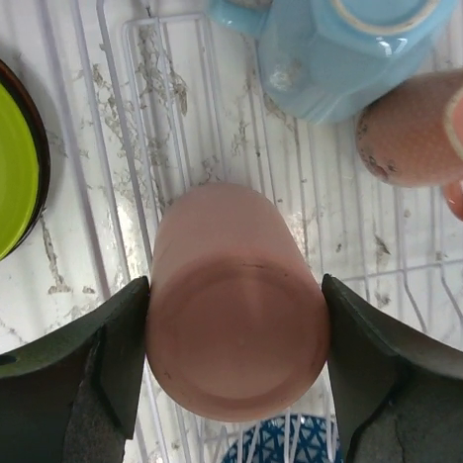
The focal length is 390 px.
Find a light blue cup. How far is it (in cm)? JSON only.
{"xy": [346, 45], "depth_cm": 14.9}
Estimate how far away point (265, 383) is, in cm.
12.3
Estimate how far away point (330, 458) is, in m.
0.287
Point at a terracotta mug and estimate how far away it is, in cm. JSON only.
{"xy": [435, 129], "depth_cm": 18.2}
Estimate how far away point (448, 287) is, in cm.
31.5
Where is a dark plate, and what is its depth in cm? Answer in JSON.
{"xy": [38, 129], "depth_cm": 23.7}
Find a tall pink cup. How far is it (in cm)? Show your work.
Location: (237, 317)
Edges: (150, 295), (327, 312)
Apparent size = √((327 − 150)² + (312 − 295)²) = 178 px
Real size ≈ 5.7 cm
Depth = focal length × real size ÷ apparent size = 390 × 5.7 ÷ 178 = 12.5 cm
